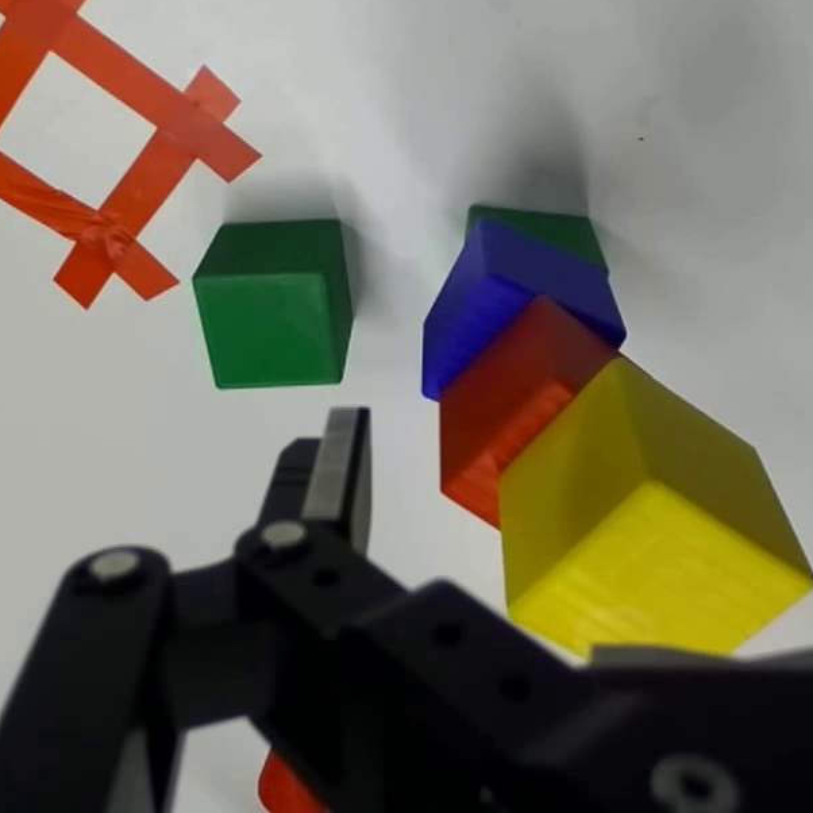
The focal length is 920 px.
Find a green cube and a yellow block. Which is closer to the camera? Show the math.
Green cube: pixel (270, 284), depth ≈ 33.3 cm
Yellow block: pixel (655, 558), depth ≈ 19.5 cm
Depths: 19.5 < 33.3
Closer: yellow block
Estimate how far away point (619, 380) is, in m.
0.222
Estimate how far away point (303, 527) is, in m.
0.115
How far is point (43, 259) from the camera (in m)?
0.385
